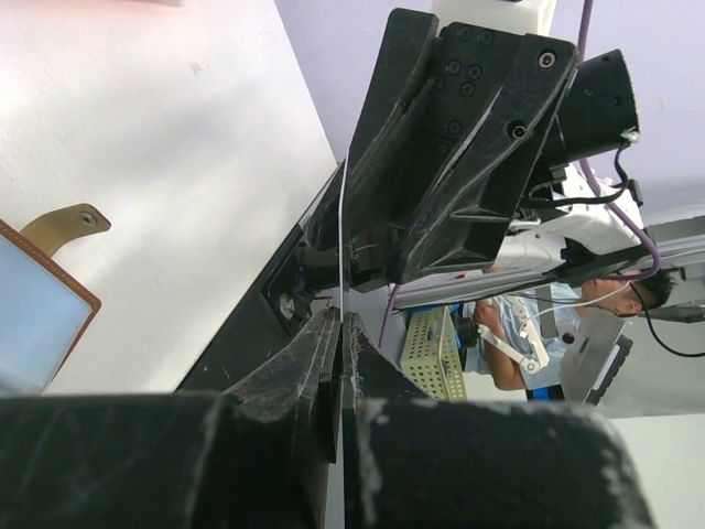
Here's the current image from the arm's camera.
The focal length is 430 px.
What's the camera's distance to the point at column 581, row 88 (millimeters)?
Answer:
approx. 242 mm
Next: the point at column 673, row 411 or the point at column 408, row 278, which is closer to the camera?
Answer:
the point at column 408, row 278
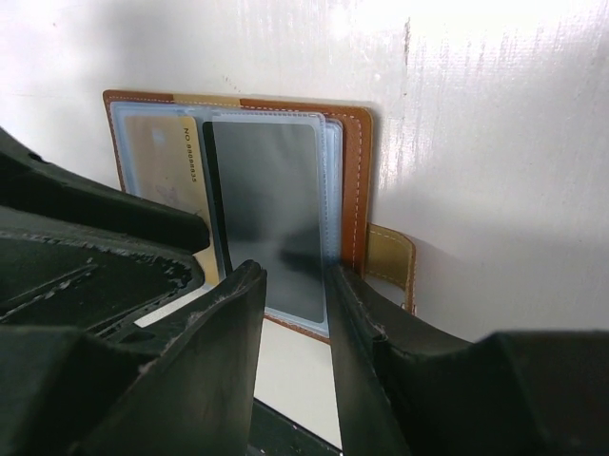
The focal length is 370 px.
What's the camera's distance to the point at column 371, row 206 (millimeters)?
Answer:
approx. 137 mm
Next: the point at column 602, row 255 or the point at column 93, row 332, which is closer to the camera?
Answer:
the point at column 602, row 255
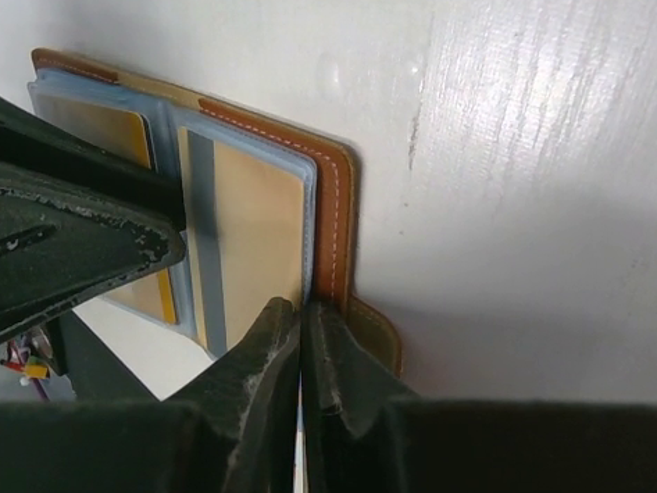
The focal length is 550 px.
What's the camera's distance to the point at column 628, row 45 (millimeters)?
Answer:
approx. 81 mm
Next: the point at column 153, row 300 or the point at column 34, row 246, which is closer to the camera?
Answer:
the point at column 34, row 246
